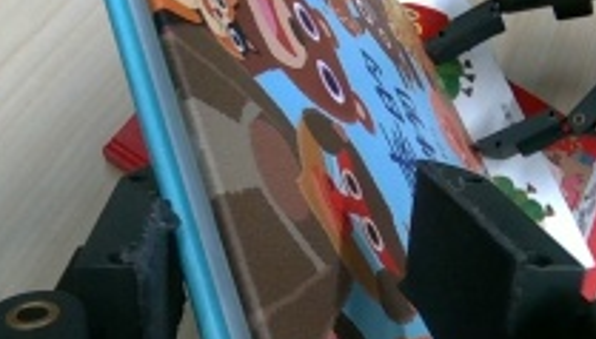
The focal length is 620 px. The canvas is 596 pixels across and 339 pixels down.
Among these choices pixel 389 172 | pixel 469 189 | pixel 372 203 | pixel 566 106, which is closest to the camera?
pixel 469 189

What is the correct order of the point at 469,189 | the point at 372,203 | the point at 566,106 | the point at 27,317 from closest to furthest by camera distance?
the point at 27,317
the point at 469,189
the point at 372,203
the point at 566,106

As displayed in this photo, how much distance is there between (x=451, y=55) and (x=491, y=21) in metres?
0.03

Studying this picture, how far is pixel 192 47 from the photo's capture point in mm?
95

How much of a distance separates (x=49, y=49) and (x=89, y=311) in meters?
0.28

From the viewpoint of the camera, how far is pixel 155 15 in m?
0.09

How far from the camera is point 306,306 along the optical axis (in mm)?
90

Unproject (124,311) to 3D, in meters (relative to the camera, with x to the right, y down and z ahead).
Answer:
(-0.020, 0.017, 0.070)

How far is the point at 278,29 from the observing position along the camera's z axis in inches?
6.32

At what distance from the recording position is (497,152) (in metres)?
0.30

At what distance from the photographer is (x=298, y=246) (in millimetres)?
96

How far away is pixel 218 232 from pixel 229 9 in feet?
0.20

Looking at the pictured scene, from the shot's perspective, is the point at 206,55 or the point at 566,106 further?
the point at 566,106

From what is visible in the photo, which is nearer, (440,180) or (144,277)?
(144,277)

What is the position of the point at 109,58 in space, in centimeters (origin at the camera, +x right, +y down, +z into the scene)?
(-10.2, -6.0, 32.6)

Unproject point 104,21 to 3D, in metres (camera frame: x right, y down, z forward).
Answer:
(-0.107, -0.082, 0.334)

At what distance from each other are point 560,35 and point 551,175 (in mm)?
120

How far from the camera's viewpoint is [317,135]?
145 millimetres

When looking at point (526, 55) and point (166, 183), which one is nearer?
point (166, 183)

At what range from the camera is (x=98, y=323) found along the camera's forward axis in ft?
0.23

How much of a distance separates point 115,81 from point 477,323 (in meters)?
0.27

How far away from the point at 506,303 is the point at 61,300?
5.3cm

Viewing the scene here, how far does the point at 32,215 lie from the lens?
11.17 inches
